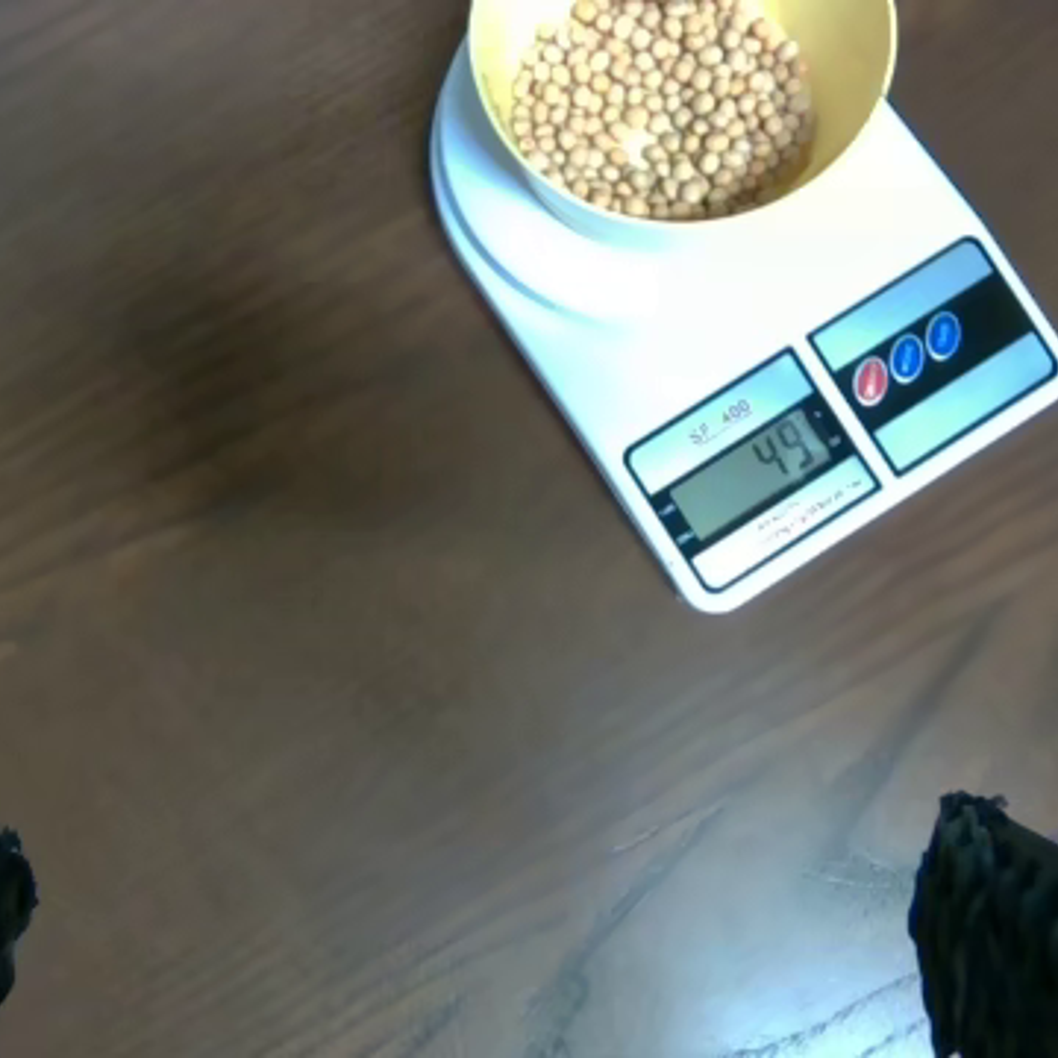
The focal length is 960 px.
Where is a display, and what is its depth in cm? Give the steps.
Position in the image: (780, 456)
Opposite edges: (686, 516), (817, 432)
Size in pixels = sqrt((817 - 686)^2 + (516 - 432)^2) = 156 px
Physical size ≈ 5.2 cm
Distance = focal length * physical size / size in pixels = 960 * 5.2 / 156 = 32.0 cm
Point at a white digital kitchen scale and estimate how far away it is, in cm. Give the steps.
Position in the image: (780, 368)
Opposite edges: (535, 373), (906, 130)
Size in pixels = sqrt((906 - 535)^2 + (373 - 130)^2) = 443 px
Physical size ≈ 15.2 cm
Distance = focal length * physical size / size in pixels = 960 * 15.2 / 443 = 32.9 cm
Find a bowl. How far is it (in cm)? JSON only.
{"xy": [859, 69], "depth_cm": 27.9}
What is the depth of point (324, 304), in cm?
34.7
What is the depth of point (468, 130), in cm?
30.9
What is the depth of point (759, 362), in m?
0.31
